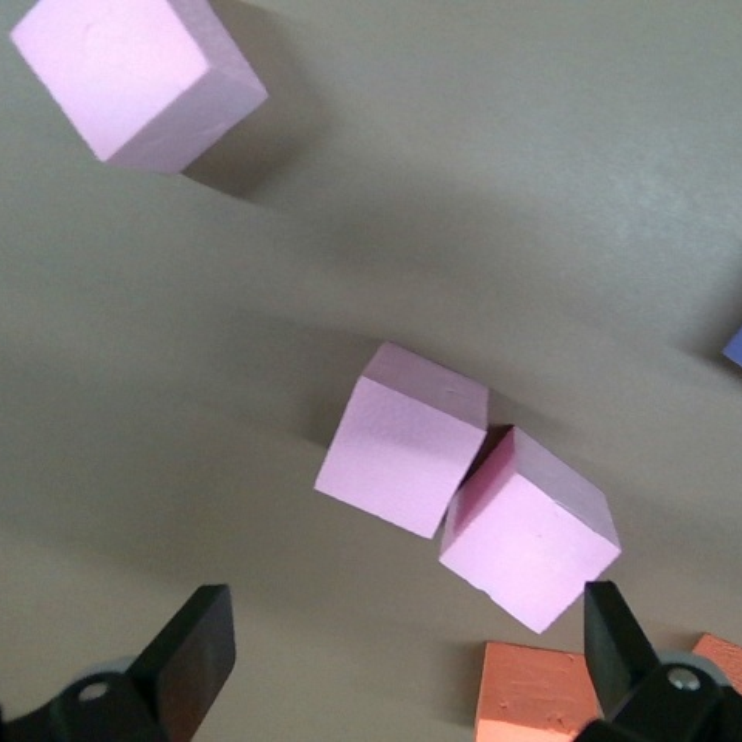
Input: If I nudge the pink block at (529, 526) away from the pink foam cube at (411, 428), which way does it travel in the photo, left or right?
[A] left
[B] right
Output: B
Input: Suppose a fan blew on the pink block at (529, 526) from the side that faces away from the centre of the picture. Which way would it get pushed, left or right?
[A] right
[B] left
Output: B
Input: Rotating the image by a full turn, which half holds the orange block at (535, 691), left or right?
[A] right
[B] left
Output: A
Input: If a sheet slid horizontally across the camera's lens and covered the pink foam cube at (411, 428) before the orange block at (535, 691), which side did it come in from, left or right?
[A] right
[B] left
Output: B
